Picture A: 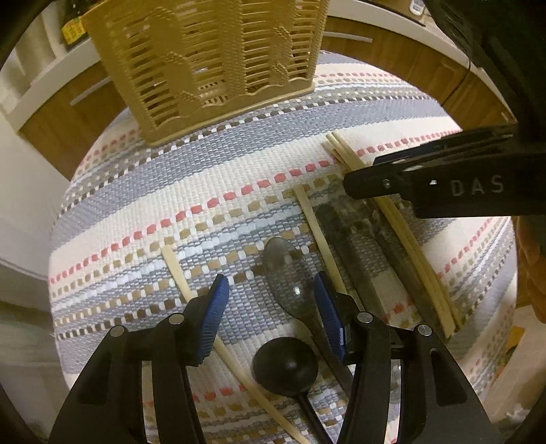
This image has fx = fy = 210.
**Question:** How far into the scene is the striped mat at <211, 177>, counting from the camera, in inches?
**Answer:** 5.9 inches

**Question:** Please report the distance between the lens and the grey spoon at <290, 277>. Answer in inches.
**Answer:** 5.0 inches

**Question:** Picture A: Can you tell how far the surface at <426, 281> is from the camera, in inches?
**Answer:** 4.8 inches

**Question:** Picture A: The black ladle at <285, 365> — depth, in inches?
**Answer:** 4.0 inches

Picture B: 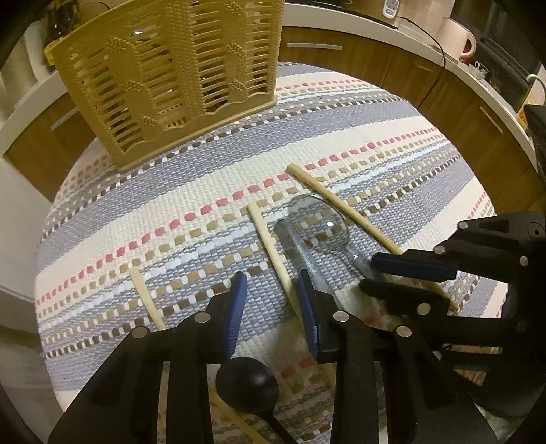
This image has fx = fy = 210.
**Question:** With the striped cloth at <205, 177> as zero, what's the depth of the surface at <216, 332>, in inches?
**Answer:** -3.5 inches

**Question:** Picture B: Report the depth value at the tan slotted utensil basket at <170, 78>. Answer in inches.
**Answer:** 4.5 inches

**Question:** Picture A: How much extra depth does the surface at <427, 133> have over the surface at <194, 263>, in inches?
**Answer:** 2.1 inches

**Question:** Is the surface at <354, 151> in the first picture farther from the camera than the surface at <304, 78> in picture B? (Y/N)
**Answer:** N

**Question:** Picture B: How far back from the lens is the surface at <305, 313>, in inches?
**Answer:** 3.5 inches

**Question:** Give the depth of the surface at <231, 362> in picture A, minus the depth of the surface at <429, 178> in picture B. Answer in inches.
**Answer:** -2.7 inches

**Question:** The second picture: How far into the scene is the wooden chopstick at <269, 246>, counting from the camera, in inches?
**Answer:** 5.4 inches

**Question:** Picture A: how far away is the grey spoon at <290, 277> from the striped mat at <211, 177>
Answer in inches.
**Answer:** 3.6 inches

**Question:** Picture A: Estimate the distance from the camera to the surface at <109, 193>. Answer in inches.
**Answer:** 5.7 inches

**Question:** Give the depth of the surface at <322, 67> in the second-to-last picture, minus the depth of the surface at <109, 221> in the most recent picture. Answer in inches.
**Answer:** 2.9 inches

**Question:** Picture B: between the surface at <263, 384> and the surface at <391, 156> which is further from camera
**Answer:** the surface at <391, 156>

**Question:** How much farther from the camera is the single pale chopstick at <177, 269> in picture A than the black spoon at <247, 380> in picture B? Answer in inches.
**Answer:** 1.2 inches

